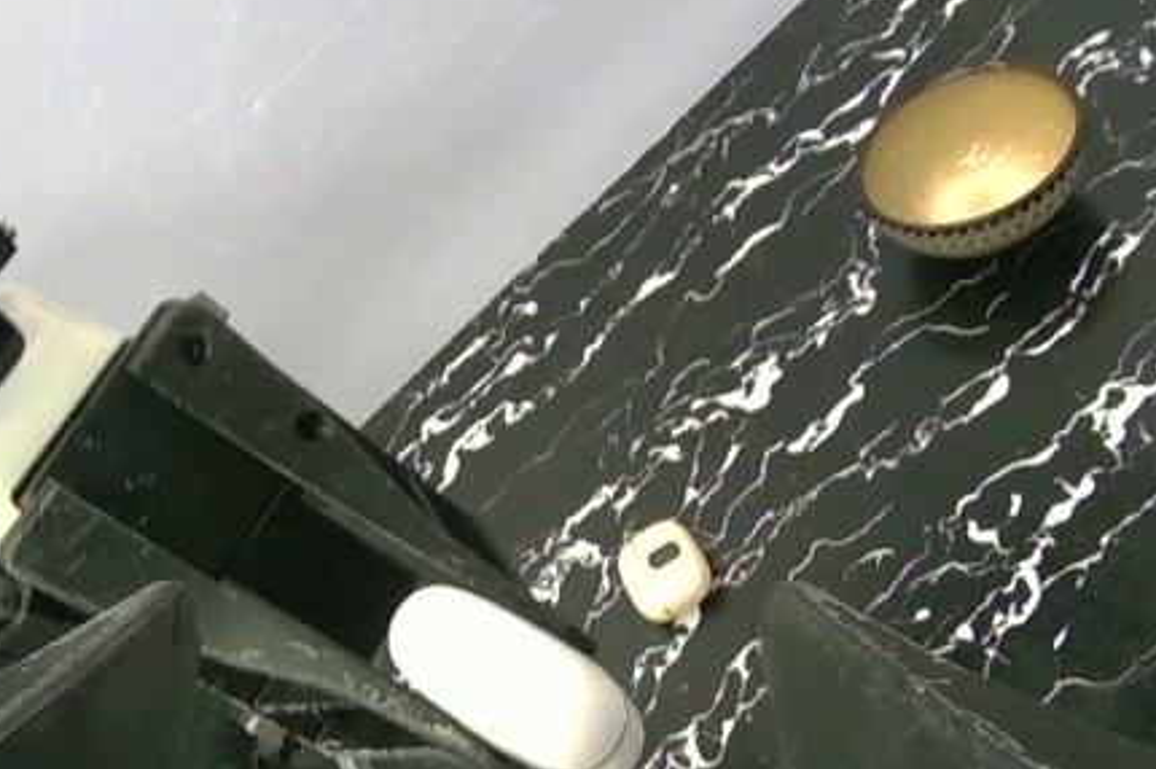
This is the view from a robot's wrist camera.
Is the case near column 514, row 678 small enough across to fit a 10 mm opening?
Nope.
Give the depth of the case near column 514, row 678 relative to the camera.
Approx. 19.9 cm.
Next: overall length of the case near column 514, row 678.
Approx. 5.5 cm.
